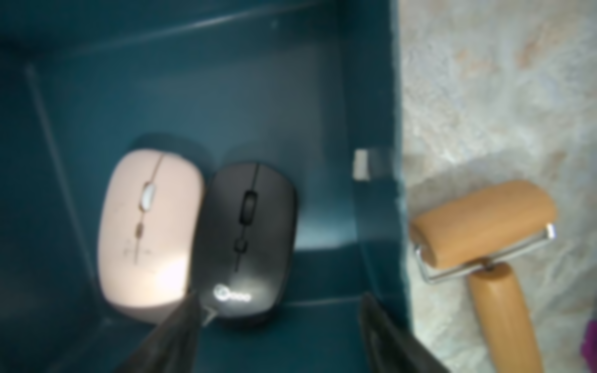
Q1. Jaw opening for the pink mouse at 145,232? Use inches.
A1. 2.2

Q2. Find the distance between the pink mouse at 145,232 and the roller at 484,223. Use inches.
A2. 7.2

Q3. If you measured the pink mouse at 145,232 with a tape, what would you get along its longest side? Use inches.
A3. 4.0

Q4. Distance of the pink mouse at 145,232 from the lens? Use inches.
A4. 4.7

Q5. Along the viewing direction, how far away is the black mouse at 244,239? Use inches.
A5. 4.7

